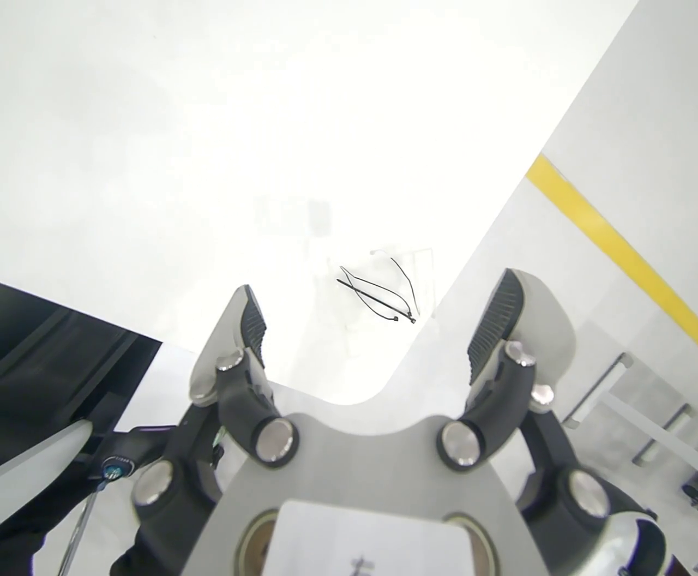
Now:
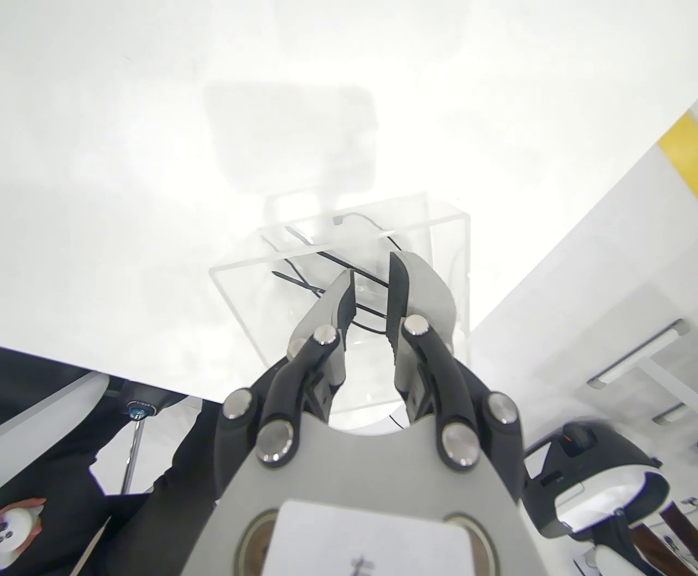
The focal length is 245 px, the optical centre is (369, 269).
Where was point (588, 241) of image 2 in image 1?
hidden
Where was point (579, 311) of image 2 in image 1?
hidden
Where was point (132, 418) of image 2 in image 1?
[105, 478]
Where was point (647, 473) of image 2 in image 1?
[638, 521]
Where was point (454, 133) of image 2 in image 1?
[417, 211]
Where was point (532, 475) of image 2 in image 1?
hidden
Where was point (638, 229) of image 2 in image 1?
[568, 276]
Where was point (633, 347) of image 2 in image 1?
[593, 382]
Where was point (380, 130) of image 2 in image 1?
[384, 210]
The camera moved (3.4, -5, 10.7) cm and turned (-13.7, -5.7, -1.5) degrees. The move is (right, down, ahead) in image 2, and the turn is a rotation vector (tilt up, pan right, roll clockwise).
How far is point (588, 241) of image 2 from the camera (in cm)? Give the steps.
Match in image 1: hidden, so can't triangulate
Depth by eye ≈ 87.9 cm
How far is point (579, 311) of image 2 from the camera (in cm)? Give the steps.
Match in image 1: hidden, so can't triangulate
Depth by eye ≈ 102.6 cm
